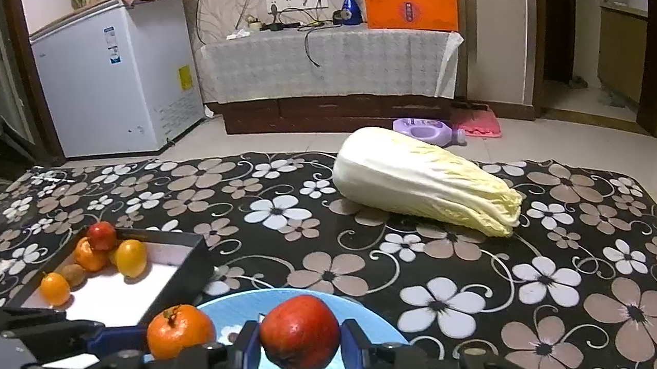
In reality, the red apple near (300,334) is three centimetres wide.
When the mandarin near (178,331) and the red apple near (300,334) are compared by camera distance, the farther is the mandarin.
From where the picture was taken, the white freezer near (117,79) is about one hundred sixty-nine centimetres away.
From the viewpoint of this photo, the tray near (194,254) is thirty-three centimetres away.
